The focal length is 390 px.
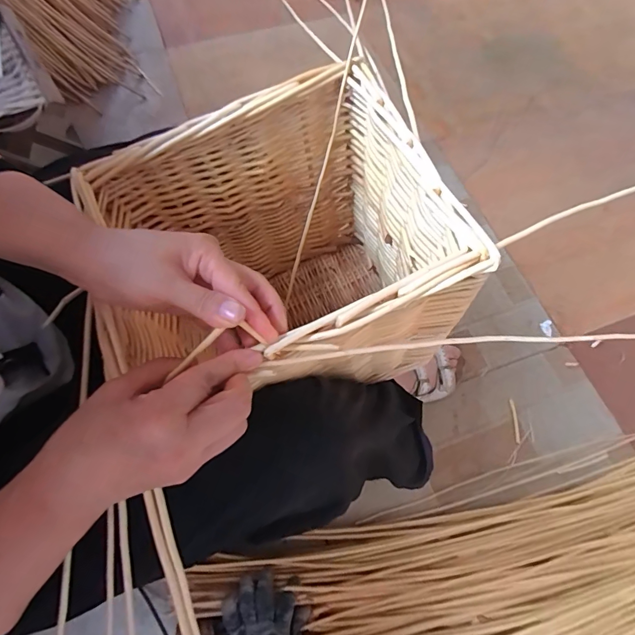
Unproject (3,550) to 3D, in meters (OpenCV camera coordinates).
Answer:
(-0.163, 0.120, 0.204)

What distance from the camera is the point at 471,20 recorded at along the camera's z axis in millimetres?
1134

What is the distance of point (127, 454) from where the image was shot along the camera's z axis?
0.207 metres

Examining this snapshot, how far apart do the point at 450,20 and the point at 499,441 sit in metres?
1.197

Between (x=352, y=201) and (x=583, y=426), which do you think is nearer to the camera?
(x=352, y=201)

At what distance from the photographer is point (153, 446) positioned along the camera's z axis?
8.18 inches

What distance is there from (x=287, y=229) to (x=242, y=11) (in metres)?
1.101

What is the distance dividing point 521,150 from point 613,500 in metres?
0.848

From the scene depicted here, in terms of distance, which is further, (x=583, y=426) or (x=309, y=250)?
(x=583, y=426)

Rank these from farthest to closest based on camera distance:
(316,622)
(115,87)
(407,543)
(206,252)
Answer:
(115,87) > (407,543) > (316,622) > (206,252)

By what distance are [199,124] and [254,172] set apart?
7.9 centimetres

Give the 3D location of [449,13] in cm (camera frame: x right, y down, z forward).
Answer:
(40.0, -93.0, 116.4)

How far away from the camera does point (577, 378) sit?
2.579 feet

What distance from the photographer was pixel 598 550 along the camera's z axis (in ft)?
2.126

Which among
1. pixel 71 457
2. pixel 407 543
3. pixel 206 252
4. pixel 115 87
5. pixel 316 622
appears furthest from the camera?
pixel 115 87

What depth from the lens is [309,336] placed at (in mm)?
277

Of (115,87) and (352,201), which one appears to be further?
(115,87)

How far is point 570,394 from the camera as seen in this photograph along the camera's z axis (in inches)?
30.43

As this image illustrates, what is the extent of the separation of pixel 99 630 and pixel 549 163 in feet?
4.425

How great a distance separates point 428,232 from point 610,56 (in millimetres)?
1364

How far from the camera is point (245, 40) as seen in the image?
114.5 cm

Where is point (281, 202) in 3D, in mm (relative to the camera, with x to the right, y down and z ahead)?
(-45, -139, 464)

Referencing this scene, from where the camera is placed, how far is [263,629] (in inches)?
21.70
